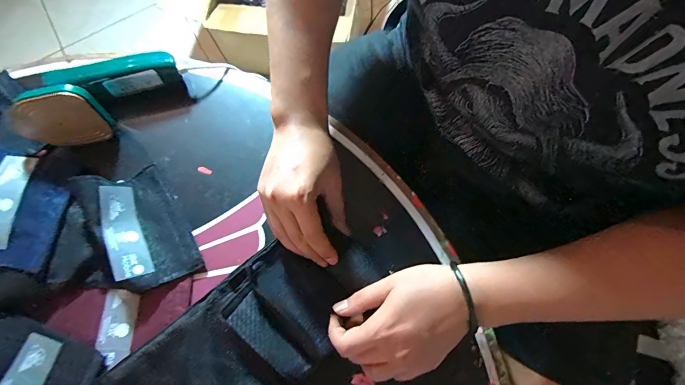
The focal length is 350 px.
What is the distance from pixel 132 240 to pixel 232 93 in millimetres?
222

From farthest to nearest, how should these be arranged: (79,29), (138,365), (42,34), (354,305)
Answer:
1. (42,34)
2. (79,29)
3. (138,365)
4. (354,305)

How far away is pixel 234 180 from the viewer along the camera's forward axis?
1.425 ft

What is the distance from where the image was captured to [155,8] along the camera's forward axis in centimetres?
119.5

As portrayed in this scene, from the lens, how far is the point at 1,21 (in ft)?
4.38

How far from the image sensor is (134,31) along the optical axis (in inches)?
45.98

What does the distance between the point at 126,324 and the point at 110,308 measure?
0.03 m

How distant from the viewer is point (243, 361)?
372mm

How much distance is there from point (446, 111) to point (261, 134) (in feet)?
0.75

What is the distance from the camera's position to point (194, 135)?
45.1 centimetres

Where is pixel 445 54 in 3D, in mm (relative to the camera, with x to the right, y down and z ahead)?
(96, -128, 324)

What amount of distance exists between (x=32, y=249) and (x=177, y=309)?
0.593 feet

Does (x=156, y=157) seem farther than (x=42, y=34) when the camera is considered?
No

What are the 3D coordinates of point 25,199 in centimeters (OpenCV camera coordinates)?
(-37.1, 0.8, 40.9)

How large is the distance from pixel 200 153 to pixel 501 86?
35.1 cm

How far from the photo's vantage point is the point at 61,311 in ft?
1.30

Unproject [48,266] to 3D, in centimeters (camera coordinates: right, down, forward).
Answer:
(-33.4, 8.4, 39.7)

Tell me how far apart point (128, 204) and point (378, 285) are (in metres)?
0.31

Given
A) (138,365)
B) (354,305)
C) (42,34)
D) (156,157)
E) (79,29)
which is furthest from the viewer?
(42,34)

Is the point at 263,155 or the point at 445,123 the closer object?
the point at 445,123

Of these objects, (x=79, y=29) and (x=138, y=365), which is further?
(x=79, y=29)

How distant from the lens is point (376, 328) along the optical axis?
31.0 centimetres

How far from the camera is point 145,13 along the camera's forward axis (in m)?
1.18
